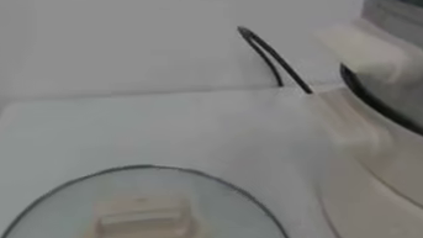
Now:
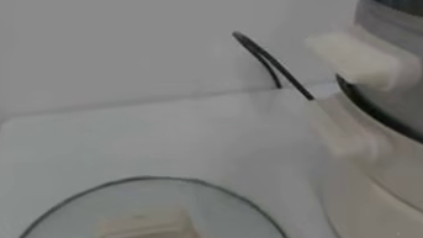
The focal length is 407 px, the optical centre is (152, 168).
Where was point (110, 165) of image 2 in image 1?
[109, 153]
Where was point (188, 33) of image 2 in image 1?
[193, 26]
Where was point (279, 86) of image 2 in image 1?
[280, 84]
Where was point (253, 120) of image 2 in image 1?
[254, 115]
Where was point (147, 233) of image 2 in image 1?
[145, 217]
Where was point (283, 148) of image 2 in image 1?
[282, 144]
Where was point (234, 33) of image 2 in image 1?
[239, 28]
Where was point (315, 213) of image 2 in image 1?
[312, 208]
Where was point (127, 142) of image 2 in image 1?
[127, 131]
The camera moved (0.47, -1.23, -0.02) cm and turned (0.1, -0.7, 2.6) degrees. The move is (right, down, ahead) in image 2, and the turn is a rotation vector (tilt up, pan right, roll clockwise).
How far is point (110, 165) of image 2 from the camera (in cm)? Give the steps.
Same point in image 1: (109, 153)
Lens distortion: small
Corrected for the turn = (109, 153) rotated by (-0.1, 0.7, -2.6) degrees = (113, 156)
Shift in y = 156 - 165 = -9 px, too small to triangulate
Depth by eye ≈ 51.3 cm
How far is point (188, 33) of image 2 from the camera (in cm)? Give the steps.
Same point in image 1: (193, 26)
Lens distortion: small
Corrected for the turn = (193, 26) rotated by (-0.1, 0.7, -2.6) degrees = (192, 25)
Shift in y = 25 - 33 = -8 px, too small to triangulate
Depth by eye ≈ 59.8 cm
